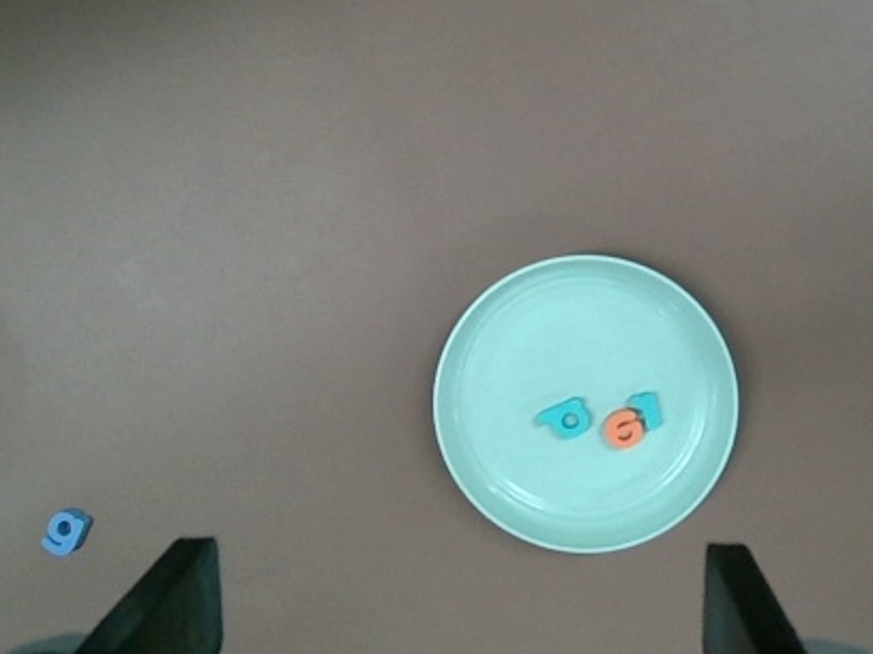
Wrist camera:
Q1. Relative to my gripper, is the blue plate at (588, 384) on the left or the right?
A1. Right

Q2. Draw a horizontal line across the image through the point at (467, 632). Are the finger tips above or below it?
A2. Above

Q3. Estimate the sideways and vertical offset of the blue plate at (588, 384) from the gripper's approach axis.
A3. Right by 0.058 m / down by 0.070 m

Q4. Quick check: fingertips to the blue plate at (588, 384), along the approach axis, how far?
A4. Approximately 0.393 m

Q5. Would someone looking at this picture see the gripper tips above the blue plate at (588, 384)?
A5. No

